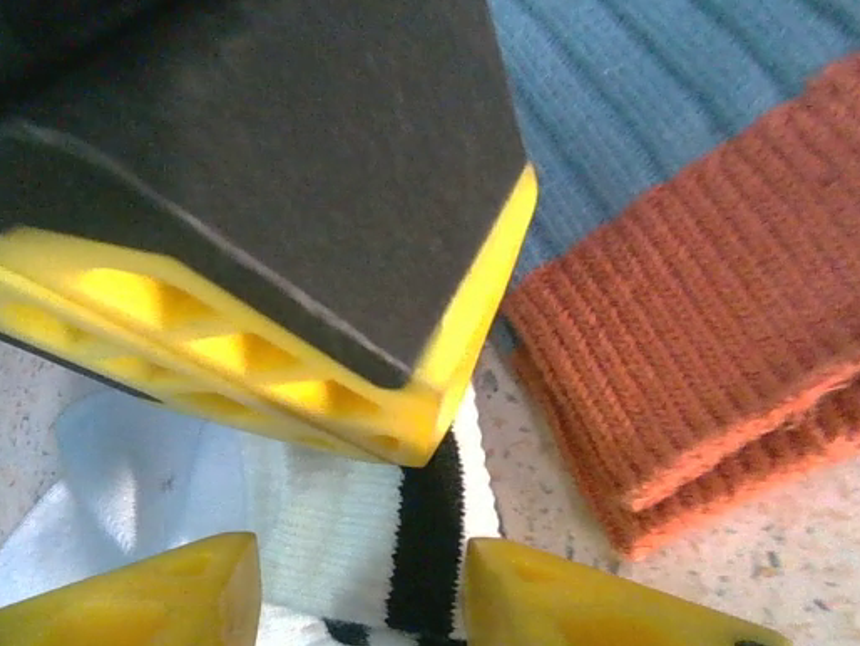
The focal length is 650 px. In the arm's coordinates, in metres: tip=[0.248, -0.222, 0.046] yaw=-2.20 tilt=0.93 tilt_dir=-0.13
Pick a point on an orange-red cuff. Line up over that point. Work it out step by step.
Orange-red cuff: pixel (720, 318)
Spot straight below the gripper: (397, 570)
Offset right in the picture: about 0.048 m
Offset up in the picture: about 0.036 m
Picture right, in the arm's axes = (cos(yaw), sin(yaw)) = (cos(-2.20), sin(-2.20)) = (-0.589, -0.808)
Picture up, in the arm's axes = (-sin(yaw), cos(yaw)) = (0.808, -0.589)
Move = offset right * picture right + offset up * picture up = 0.048 * (-0.589, -0.808) + 0.036 * (0.808, -0.589) = (0.001, -0.060) m
Goal = tip + move = (0.248, -0.222) + (0.001, -0.060) = (0.249, -0.282) m
Distance to move = sqrt(0.001^2 + (-0.060)^2) = 0.060 m
Lined up before the move (within 0.02 m)? 0.060 >= 0.02, so no
